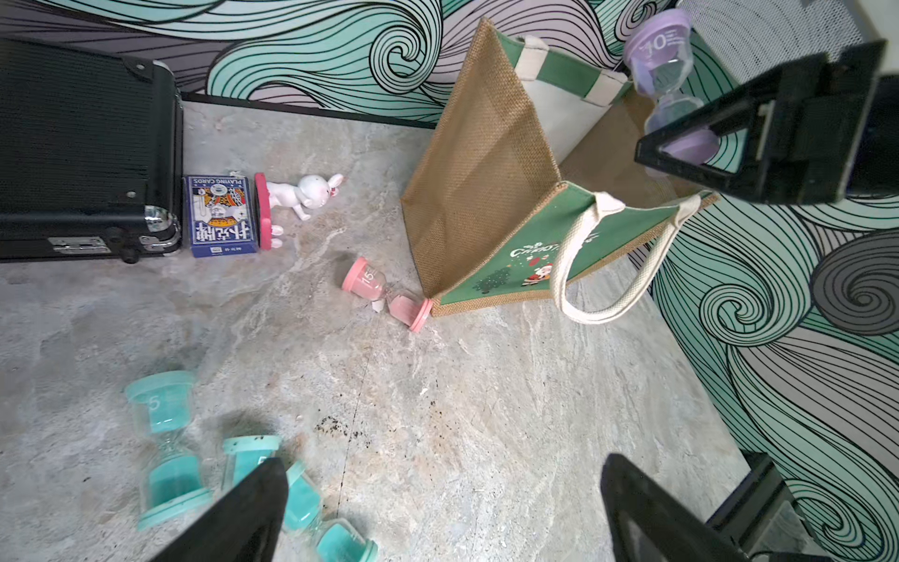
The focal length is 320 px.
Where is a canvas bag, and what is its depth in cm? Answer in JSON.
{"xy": [510, 231], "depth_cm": 28.1}
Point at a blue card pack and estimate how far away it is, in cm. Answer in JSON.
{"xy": [217, 197], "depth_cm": 34.7}
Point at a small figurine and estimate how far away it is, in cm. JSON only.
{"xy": [316, 190], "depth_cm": 38.2}
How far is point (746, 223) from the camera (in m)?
0.56
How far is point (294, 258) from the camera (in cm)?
37.4
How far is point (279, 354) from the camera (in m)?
0.32
